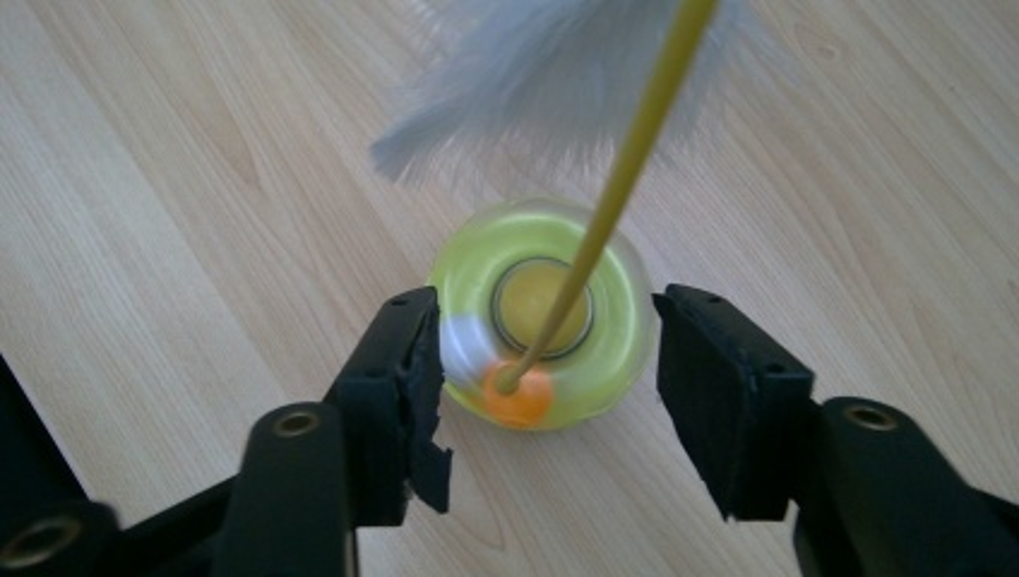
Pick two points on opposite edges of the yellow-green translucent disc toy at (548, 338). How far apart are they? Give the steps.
Actual size ≈ 8.4 cm
Edges: (524, 199), (564, 426)
Apparent size = √((564 - 524)² + (426 - 199)²) = 230 px
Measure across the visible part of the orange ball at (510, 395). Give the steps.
Actual size ≈ 2.5 cm
Edges: (480, 389), (551, 403)
Apparent size = √((551 - 480)² + (403 - 389)²) = 72 px
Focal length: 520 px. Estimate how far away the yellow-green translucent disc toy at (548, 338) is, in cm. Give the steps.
Distance from the camera = focal length × actual size / apparent size = 520 × 8.4 / 230 = 19.0 cm
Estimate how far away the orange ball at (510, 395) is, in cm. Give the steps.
Distance from the camera = focal length × actual size / apparent size = 520 × 2.5 / 72 = 18.1 cm
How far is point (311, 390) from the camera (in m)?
0.223
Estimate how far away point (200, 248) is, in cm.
23.0
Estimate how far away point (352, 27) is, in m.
0.261
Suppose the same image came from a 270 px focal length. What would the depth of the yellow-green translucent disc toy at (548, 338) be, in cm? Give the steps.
Distance from the camera = focal length × actual size / apparent size = 270 × 8.4 / 230 = 9.9 cm
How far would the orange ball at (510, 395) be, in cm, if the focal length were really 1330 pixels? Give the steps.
Distance from the camera = focal length × actual size / apparent size = 1330 × 2.5 / 72 = 46.2 cm
